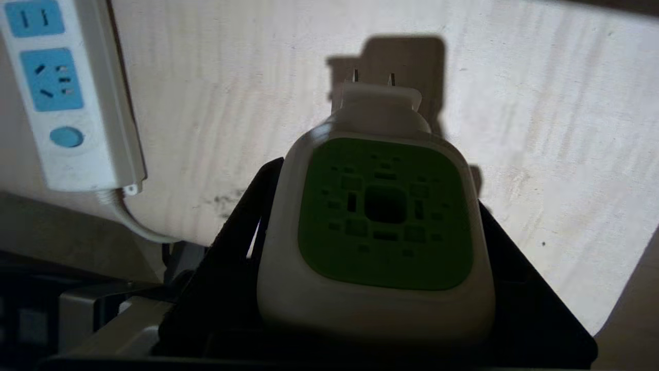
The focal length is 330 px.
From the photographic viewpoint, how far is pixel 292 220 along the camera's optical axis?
0.07 metres

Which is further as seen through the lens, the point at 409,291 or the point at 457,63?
the point at 457,63

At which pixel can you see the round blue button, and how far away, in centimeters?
(66, 136), 21.1 centimeters

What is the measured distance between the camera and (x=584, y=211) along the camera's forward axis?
20.1 centimetres

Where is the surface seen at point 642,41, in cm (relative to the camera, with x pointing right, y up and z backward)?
(16.8, 7.6, -17.5)

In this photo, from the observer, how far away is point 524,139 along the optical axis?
19.6cm

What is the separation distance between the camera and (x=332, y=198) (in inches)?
3.01

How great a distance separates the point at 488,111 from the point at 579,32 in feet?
0.20

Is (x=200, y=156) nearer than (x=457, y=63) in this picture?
No

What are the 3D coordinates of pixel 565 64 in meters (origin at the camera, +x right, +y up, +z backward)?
(0.133, 0.067, -0.184)

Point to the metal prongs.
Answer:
(356, 76)

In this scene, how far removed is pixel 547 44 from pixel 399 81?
0.08 m

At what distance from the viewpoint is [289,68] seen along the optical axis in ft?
0.69

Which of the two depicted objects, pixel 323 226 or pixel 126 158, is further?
pixel 126 158

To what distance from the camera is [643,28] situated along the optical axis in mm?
173

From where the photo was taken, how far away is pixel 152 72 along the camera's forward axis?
224 millimetres

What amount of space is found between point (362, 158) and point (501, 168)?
0.504ft

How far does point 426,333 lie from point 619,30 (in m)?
0.21

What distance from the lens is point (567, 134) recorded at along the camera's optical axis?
0.630 ft
